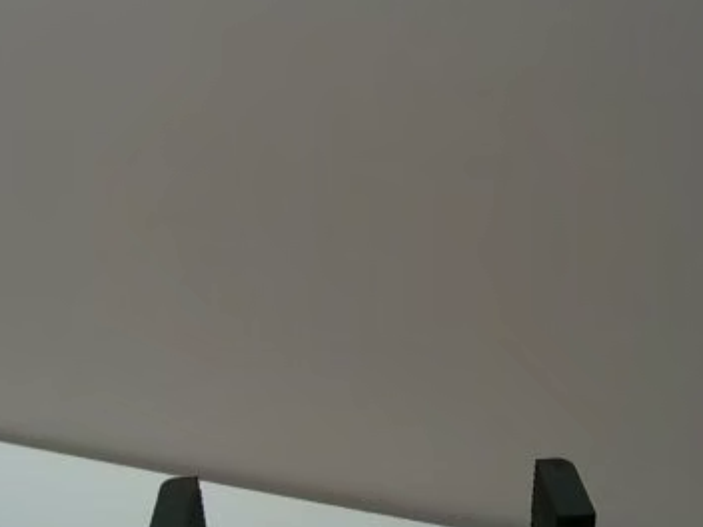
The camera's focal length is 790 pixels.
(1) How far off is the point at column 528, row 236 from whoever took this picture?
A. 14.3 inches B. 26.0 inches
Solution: A
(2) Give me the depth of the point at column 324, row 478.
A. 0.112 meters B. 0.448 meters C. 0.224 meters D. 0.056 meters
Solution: B
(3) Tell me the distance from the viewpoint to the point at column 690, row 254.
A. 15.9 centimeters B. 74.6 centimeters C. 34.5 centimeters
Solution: C
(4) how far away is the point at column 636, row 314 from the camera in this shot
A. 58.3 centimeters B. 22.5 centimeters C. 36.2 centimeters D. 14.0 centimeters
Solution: C
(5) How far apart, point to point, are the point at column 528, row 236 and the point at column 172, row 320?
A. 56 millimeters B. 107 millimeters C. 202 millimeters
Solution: C
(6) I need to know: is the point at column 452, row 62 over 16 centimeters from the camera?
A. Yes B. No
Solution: A
